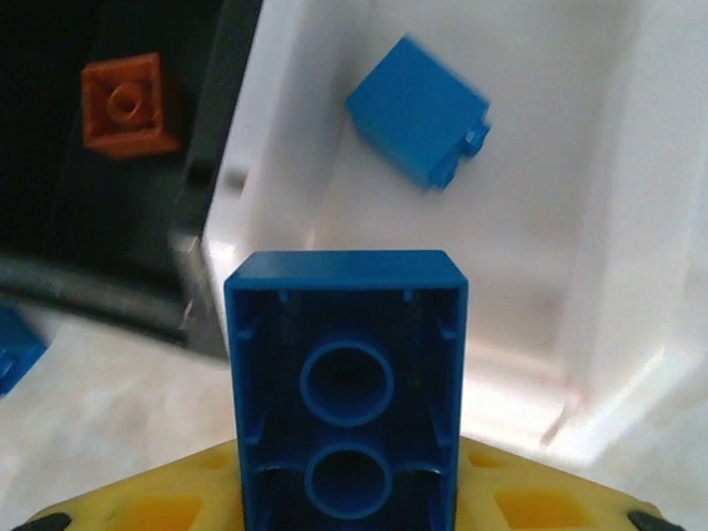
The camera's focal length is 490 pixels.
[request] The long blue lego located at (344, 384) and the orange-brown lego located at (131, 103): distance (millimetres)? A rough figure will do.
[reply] 168
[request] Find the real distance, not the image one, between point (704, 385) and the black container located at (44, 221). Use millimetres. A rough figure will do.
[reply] 273
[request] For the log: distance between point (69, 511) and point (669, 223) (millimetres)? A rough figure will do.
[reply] 133
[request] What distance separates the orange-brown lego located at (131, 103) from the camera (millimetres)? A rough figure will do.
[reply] 196
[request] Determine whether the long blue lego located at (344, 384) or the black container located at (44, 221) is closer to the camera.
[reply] long blue lego
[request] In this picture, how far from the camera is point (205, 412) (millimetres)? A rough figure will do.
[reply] 203
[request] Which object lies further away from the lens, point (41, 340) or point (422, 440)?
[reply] point (41, 340)
